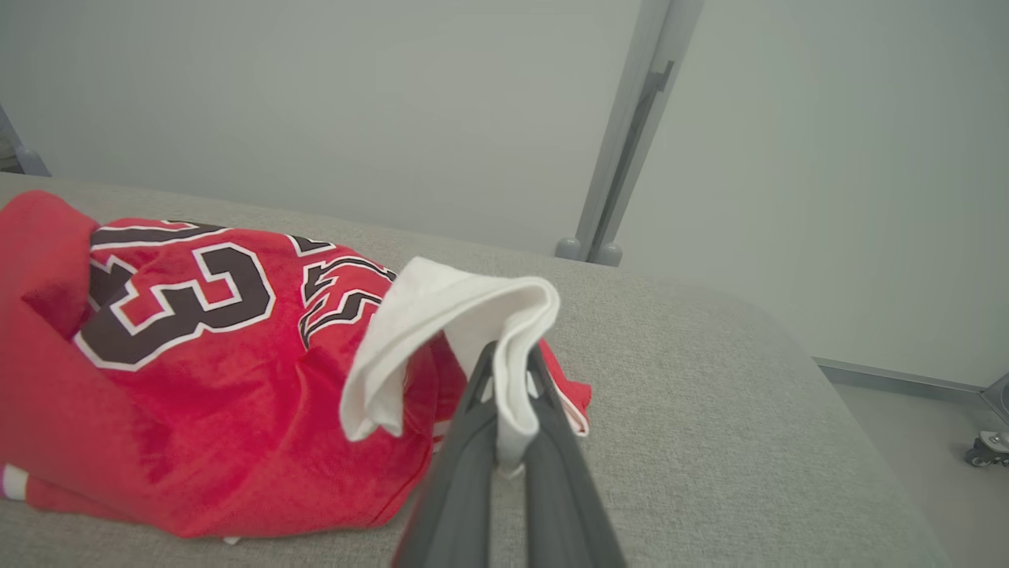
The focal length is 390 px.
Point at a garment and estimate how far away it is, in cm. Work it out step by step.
Position in the image: (184, 326)
Edges: (191, 537), (244, 230)
Size in pixels = sqrt((244 - 191)^2 + (537 - 230)^2) = 312 px
Actual size: about 13.4 cm
Depth = focal length * actual size / size in pixels = 390 * 13.4 / 312 = 16.8 cm
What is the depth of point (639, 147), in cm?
54.7
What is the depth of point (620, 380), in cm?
24.3
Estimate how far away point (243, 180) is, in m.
0.607
